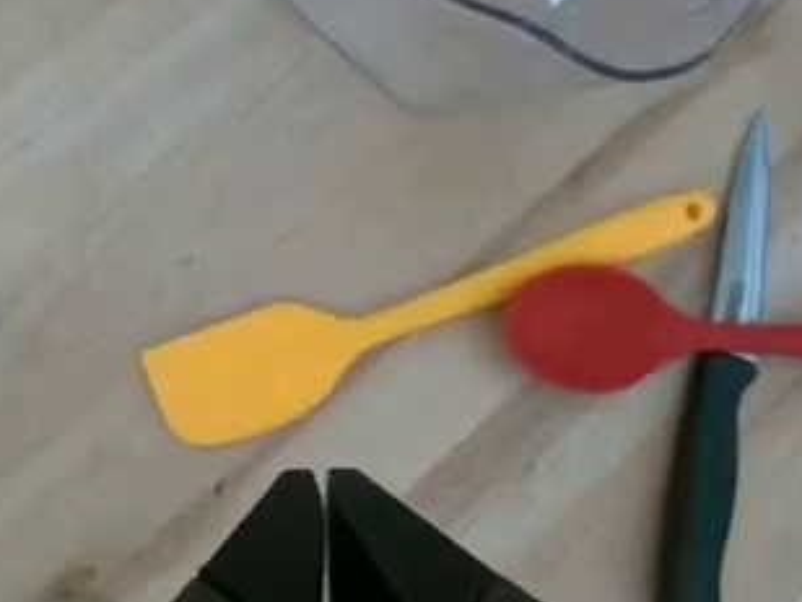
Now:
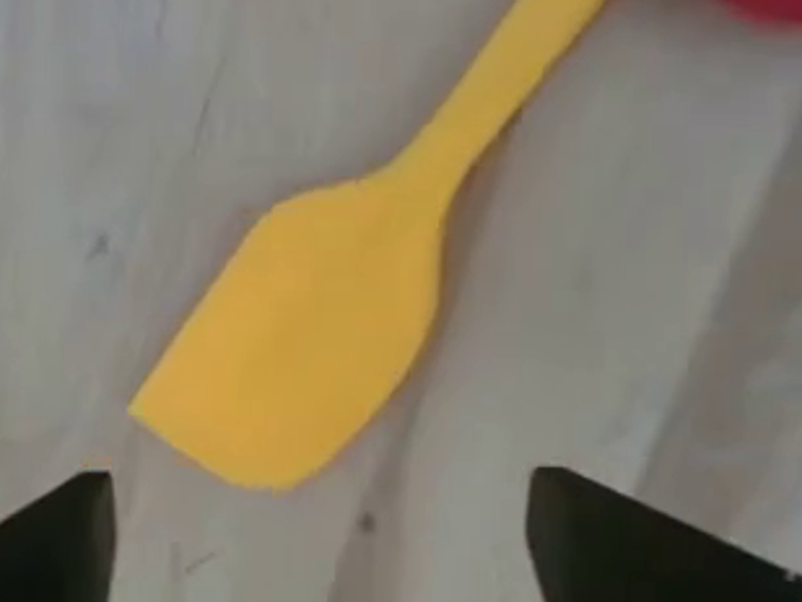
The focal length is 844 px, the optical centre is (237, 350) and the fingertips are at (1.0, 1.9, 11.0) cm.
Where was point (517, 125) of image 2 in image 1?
[403, 340]
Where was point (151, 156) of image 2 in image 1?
[244, 240]
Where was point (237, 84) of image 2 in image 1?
[308, 238]
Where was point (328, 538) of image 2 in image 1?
[192, 487]
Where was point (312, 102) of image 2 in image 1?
[335, 270]
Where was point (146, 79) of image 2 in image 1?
[267, 206]
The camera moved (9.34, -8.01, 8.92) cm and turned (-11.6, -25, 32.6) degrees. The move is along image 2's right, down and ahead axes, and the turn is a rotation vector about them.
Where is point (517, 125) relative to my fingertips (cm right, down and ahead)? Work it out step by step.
Match in image 1: (403, 340)
Lens distortion: small
Corrected for the turn = (403, 340) rotated by (11.6, 25, -32.6) degrees = (748, -78)
Disparity in x = 748 - 517 = 231 px
Pixels from centre = 748 - 237 = 511 px
Depth = (focal length × move right - pixels from centre × move ahead) / disparity = (844 × 9.34 - 511 × 8.92) / 231 = (7882.96 - 4558.12) / 231 = 3324.84 / 231 = 14.4 cm
Right of the camera = (x - centre x) × depth / focal length = (517 - 237) × 14.4 / 844 = 4.8 cm
Down from the camera = (y - centre y) × depth / focal length = (125 - 350) × 14.4 / 844 = -3.8 cm
From the fingertips = (right, down, depth) - fingertips = (4.8, -3.8, 14.4) - (1.0, 1.9, 11.0) = (3.8, -5.7, 3.4) cm
Between the fingers? no
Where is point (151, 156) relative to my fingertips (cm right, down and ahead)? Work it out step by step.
Match in image 1: (244, 240)
Lens distortion: small
Corrected for the turn = (244, 240) rotated by (11.6, 25, -32.6) degrees = (502, -49)
Disparity in x = 502 - 151 = 351 px
Pixels from centre = 502 - 237 = 265 px
Depth = (focal length × move right - pixels from centre × move ahead) / disparity = (844 × 9.34 - 265 × 8.92) / 351 = (7882.96 - 2363.8) / 351 = 5519.16 / 351 = 15.7 cm
Right of the camera = (x - centre x) × depth / focal length = (151 - 237) × 15.7 / 844 = -1.6 cm
Down from the camera = (y - centre y) × depth / focal length = (156 - 350) × 15.7 / 844 = -3.6 cm
From the fingertips = (right, down, depth) - fingertips = (-1.6, -3.6, 15.7) - (1.0, 1.9, 11.0) = (-2.6, -5.5, 4.7) cm
Between the fingers? no
